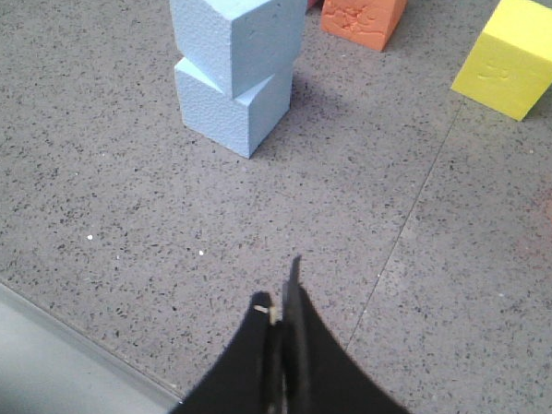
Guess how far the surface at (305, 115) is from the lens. 36.3 centimeters
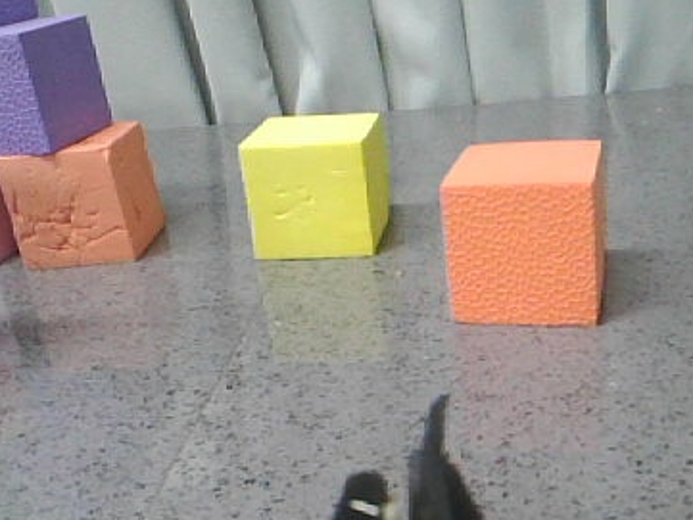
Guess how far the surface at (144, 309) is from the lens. 44.4 centimeters
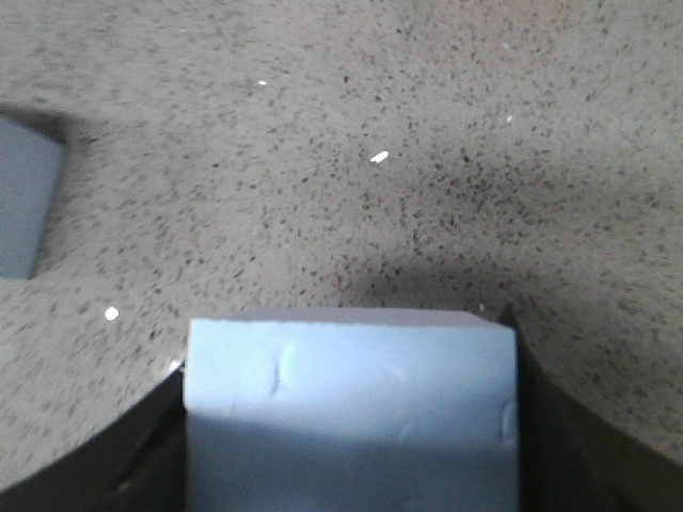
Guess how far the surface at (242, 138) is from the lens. 22.4 centimeters
